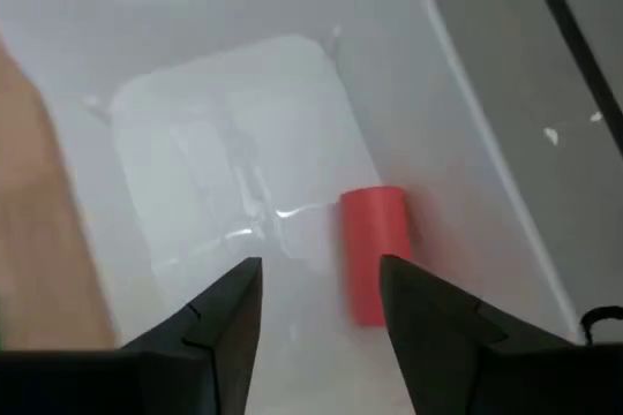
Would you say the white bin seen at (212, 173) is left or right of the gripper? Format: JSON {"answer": "left"}
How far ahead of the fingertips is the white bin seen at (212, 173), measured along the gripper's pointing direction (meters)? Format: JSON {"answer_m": 0.087}
